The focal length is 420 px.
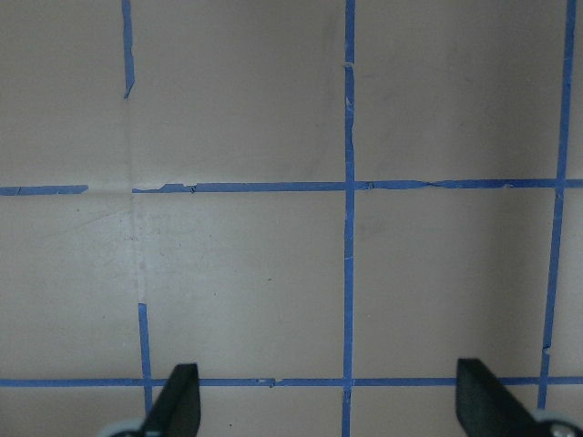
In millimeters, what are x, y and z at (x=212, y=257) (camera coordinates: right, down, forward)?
(-93, 43, 492)

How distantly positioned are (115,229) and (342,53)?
12.73 inches

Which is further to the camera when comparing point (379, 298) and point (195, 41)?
point (379, 298)

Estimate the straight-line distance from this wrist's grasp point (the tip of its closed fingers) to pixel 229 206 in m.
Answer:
0.341

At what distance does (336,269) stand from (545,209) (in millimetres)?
245

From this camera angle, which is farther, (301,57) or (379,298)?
(379,298)

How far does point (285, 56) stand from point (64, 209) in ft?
1.001

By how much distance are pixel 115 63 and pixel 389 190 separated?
0.333 metres

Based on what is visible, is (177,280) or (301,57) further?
(177,280)

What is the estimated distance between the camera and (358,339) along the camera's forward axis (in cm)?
50.5

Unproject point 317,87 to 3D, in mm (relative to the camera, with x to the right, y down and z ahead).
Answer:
(27, -144, 460)

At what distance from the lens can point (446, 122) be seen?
18.26 inches

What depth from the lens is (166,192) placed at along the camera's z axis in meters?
0.481

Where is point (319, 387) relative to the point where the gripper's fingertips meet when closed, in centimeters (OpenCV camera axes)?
(2.0, 14.6, 35.4)

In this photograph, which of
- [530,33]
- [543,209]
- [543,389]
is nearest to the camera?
[530,33]

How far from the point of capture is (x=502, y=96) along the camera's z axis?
45.8 centimetres

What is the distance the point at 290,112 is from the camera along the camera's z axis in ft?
1.525

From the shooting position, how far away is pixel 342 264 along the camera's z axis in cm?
49.1

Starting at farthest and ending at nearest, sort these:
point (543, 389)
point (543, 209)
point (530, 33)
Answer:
1. point (543, 389)
2. point (543, 209)
3. point (530, 33)

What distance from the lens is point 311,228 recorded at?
484 millimetres

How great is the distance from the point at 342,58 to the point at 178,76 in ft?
0.590

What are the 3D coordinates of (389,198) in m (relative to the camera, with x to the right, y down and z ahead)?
(0.109, -0.024, 0.478)

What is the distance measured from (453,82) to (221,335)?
1.277 feet

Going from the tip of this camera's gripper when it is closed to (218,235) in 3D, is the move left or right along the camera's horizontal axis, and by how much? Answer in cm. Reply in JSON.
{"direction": "left", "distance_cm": 9.8}

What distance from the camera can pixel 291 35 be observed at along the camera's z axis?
0.452 metres

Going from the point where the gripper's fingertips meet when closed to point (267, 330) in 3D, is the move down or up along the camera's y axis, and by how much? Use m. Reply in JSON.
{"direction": "down", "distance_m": 0.075}

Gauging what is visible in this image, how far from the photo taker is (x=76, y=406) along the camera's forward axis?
523mm
